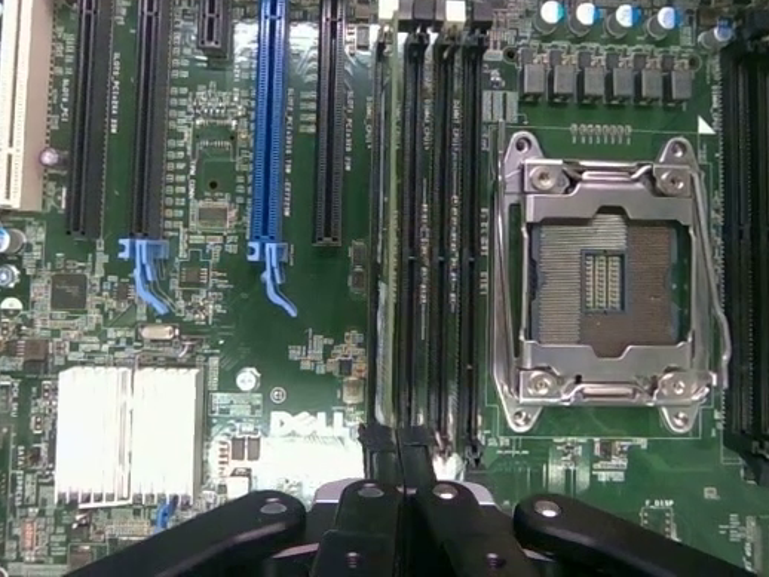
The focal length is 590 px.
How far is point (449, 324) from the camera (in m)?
0.201
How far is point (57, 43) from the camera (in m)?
0.203
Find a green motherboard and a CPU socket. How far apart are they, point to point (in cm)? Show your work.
Green motherboard: pixel (290, 383), depth ≈ 19.9 cm
CPU socket: pixel (603, 287), depth ≈ 20.2 cm
Gap across the image ≈ 11.3 cm
Depth gap = 20.2 − 19.9 = 0.3 cm
Total distance = √(gap across the image² + depth gap²) = √(11.3² + 0.3²) = 11.3 cm
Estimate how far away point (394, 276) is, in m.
0.201
